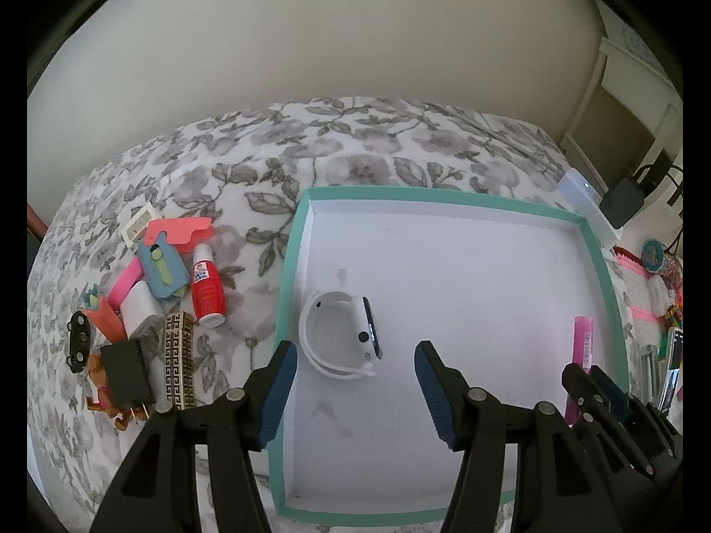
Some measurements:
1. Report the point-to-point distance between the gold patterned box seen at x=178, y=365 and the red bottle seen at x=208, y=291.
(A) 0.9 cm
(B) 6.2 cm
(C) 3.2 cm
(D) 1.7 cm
B
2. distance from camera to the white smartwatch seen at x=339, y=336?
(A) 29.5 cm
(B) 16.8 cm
B
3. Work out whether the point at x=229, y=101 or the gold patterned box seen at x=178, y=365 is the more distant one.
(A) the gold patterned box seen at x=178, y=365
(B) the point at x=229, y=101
B
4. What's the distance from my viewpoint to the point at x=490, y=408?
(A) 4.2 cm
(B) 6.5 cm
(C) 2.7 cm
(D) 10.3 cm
B
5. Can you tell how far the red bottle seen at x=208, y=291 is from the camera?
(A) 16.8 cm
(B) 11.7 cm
A
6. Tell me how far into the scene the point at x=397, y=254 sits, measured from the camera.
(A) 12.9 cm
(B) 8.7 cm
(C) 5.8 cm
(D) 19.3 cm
D
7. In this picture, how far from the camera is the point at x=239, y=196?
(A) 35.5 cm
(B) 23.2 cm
B
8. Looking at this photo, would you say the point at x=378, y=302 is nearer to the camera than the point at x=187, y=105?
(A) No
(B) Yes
B
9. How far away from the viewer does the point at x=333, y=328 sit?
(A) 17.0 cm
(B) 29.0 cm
A
